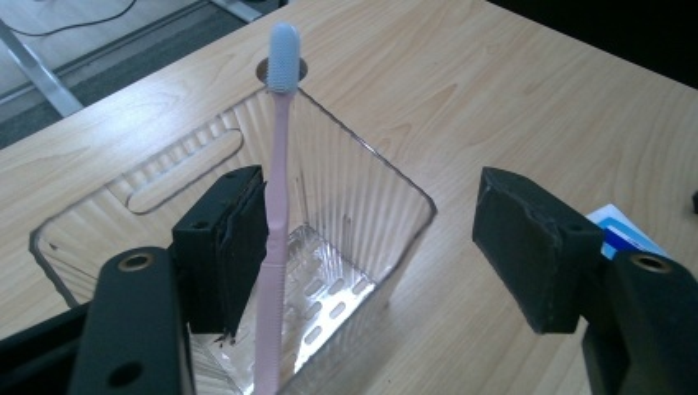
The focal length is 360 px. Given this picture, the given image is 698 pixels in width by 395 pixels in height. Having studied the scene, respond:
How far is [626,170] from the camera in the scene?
0.913ft

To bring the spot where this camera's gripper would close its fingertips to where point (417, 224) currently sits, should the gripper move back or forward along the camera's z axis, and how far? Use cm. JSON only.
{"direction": "forward", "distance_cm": 3.5}

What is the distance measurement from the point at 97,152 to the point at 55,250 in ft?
0.655

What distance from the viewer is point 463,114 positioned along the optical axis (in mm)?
309

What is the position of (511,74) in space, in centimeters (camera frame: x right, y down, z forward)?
(15.4, -11.7, 33.9)

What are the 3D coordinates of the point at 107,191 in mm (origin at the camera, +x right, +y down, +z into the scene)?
(-86, -2, 126)

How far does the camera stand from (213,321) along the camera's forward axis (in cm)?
7.7

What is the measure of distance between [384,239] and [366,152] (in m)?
0.053

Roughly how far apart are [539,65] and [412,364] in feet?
1.007

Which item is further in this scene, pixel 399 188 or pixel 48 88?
pixel 48 88

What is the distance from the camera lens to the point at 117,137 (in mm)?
290

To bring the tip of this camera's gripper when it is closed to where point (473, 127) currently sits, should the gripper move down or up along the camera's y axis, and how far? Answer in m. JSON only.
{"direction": "up", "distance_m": 0.061}

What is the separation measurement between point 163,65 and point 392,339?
54.65 inches

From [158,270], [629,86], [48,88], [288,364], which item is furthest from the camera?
[48,88]

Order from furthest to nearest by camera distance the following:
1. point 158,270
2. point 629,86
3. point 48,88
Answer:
point 48,88
point 629,86
point 158,270

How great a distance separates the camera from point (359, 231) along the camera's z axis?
0.193m

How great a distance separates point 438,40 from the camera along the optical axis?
0.367m

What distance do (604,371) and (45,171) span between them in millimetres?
349

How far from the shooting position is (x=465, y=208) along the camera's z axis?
257 millimetres

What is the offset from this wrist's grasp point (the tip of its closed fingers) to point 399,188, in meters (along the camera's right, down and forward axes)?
(0.010, -0.006, 0.032)

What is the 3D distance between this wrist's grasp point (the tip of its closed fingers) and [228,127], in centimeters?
7.9

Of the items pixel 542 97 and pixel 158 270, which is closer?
pixel 158 270

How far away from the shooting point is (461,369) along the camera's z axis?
200mm

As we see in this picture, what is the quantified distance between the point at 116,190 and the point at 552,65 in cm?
38.0

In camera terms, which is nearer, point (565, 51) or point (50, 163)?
point (50, 163)

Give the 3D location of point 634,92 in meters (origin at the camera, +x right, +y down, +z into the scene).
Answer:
(0.264, -0.097, 0.328)

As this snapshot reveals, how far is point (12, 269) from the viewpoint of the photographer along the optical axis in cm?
22.7
